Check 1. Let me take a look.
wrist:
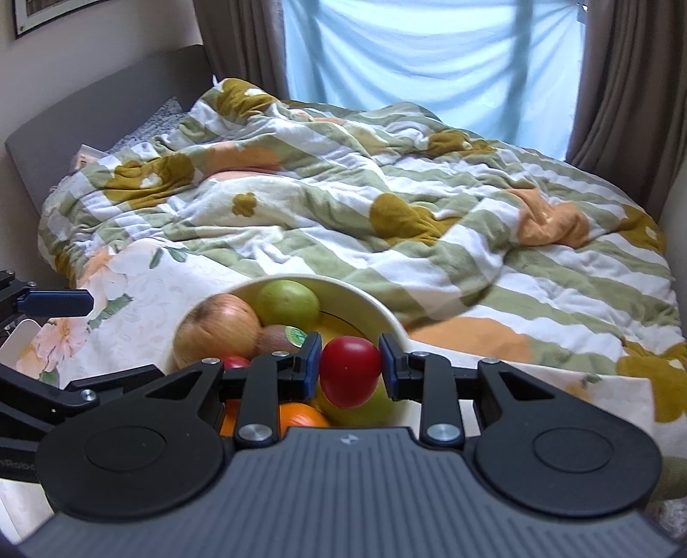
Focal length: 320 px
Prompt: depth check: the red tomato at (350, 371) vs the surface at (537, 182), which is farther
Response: The surface at (537, 182)

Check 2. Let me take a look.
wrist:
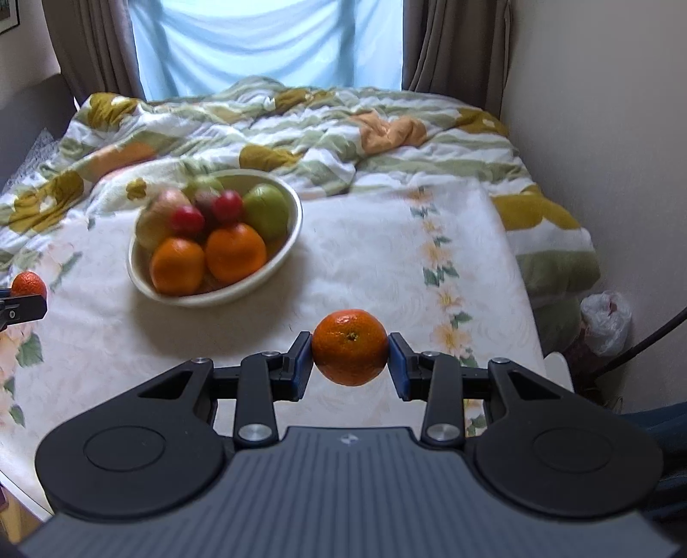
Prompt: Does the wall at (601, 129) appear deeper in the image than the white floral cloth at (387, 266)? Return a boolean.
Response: True

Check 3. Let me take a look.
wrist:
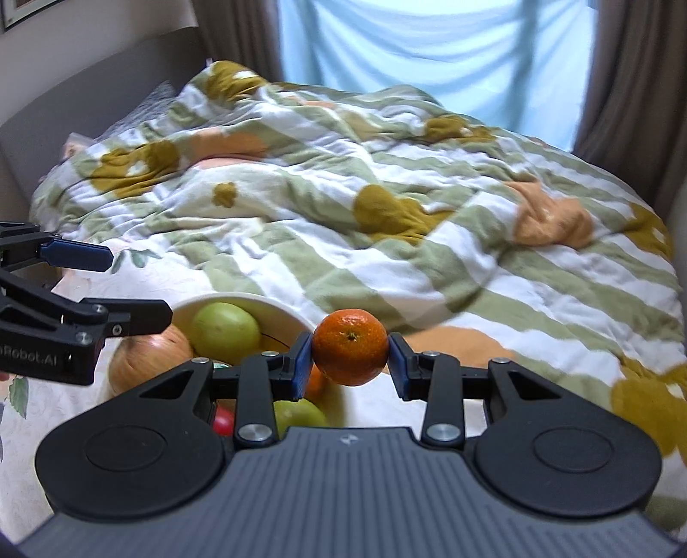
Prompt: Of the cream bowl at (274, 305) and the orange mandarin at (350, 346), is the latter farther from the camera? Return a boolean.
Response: False

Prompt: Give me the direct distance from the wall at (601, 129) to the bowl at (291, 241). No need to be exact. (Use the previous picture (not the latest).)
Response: 792 millimeters

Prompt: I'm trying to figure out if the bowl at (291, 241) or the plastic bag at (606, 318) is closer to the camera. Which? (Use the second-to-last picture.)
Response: The bowl

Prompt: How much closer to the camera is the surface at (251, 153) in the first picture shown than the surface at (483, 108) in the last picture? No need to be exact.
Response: 249 millimeters

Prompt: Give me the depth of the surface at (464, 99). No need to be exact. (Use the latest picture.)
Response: 1052 millimeters

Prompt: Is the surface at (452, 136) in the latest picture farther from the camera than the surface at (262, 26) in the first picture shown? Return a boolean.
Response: False

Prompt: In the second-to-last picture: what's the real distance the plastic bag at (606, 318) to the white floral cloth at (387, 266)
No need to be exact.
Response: 588 millimeters

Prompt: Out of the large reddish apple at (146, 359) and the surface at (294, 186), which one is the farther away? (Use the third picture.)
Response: The surface at (294, 186)

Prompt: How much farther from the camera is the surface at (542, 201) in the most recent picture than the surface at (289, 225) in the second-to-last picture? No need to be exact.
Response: 263 millimeters

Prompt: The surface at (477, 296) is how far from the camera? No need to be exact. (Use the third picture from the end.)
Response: 505 millimeters

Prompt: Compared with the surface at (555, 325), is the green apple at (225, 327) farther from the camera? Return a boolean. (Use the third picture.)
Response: False

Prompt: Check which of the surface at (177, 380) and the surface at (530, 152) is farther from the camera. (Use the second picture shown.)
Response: The surface at (530, 152)

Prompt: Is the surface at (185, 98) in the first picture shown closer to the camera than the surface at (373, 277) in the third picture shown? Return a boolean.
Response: False

